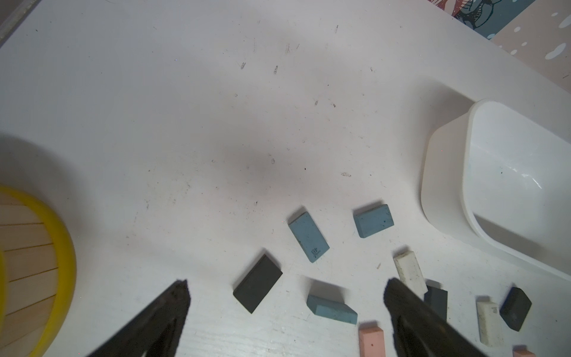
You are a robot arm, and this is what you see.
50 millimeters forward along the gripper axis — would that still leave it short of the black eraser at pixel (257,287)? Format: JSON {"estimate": true}
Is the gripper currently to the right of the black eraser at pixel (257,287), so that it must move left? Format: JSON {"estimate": true}
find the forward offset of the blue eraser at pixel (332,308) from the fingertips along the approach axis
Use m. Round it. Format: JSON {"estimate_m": 0.06}
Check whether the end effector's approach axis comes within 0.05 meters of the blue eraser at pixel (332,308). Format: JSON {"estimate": false}
